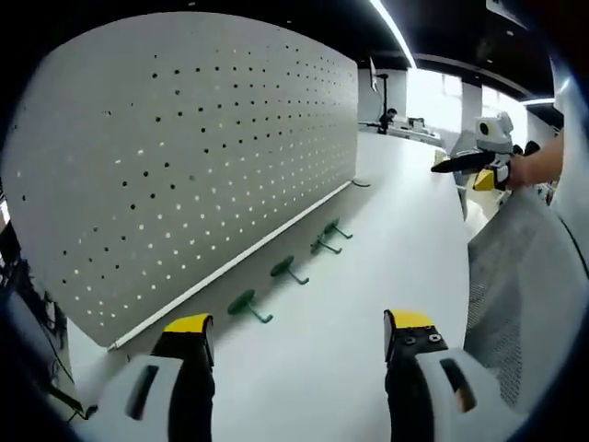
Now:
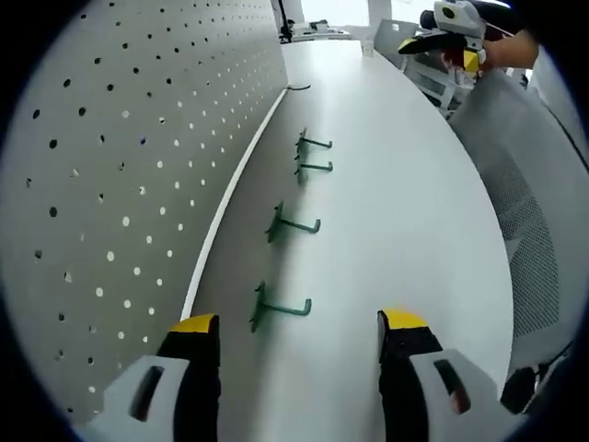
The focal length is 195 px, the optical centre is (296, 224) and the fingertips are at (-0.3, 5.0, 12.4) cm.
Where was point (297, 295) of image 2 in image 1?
[268, 310]
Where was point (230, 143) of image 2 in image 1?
[274, 214]
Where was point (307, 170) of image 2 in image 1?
[322, 247]
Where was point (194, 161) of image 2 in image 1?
[240, 215]
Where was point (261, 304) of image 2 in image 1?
[245, 302]
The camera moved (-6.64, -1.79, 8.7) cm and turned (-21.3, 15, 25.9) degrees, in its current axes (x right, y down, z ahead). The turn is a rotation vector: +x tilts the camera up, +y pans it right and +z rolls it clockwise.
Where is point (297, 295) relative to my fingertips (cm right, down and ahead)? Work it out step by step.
In image 1: (268, 310)
Lens distortion: small
Corrected for the turn = (268, 310) rotated by (21.3, -15, -25.9) degrees = (243, 251)
Parallax in x = 243 − 297 = -54 px
Pixels from centre = 243 − 296 = -53 px
Depth = (focal length × move right − pixels from centre × move ahead) ÷ parallax = (195 × (-6.64) − (-53) × 8.7) ÷ (-54) = (-1294.8 − (-461.1)) ÷ (-54) = -833.7 ÷ (-54) = 15.4 cm
Right of the camera ≈ 0.1 cm
Down from the camera ≈ 5.8 cm
Offset = (right, down, depth) − fingertips = (0.1, 5.8, 15.4) − (-0.3, 5.0, 12.4) = (0.4, 0.8, 3.0) cm
Between the fingers? no
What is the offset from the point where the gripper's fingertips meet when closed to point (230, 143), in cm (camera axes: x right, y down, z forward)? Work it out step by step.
In image 1: (274, 214)
Lens distortion: too large to triangulate
Depth by eye ≈ 21.4 cm
Right of the camera ≈ -8.1 cm
Down from the camera ≈ -10.0 cm
Offset = (right, down, depth) − fingertips = (-8.1, -10.0, 21.4) − (-0.3, 5.0, 12.4) = (-7.8, -15.0, 9.0) cm
Between the fingers? no
